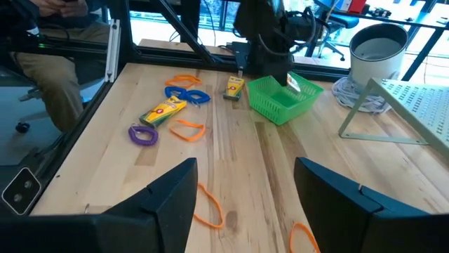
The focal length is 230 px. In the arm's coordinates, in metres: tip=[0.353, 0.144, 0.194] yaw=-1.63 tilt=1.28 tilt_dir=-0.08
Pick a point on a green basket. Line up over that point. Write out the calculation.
Green basket: at (279, 105)
Where the gripper would land: below the image
Offset right in the image ≈ 0.099 m
Offset up in the image ≈ 0.307 m
Image right, in the arm's axes = (cos(yaw), sin(yaw)) = (cos(-1.63), sin(-1.63)) = (-0.059, -0.998)
Image up, in the arm's axes = (-sin(yaw), cos(yaw)) = (0.998, -0.059)
Move = offset right × image right + offset up × image up = 0.099 × (-0.059, -0.998) + 0.307 × (0.998, -0.059) = (0.301, -0.117) m
Target = tip + move = (0.353, 0.144) + (0.301, -0.117) = (0.654, 0.027) m
Length of the move = √(0.301² + (-0.117)²) = 0.323 m
Lined up already (within 0.02 m)? 0.323 ≥ 0.02, so no
